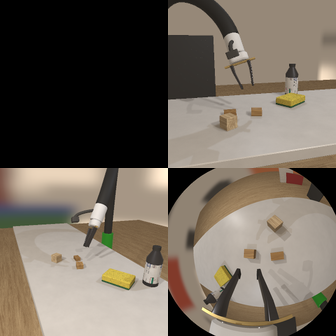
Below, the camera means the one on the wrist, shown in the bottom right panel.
What lateral and vertical jog brings the TCP onto the line toward the sponge at (223, 275)? A rough figure will do.
13cm to the left, 11cm down
you're the gripper. is the block at (250, 253) less than 20cm from your fingertips?
yes
how much further forward from the jaw tips to the sponge at (223, 275)
A rough figure will do.
7cm
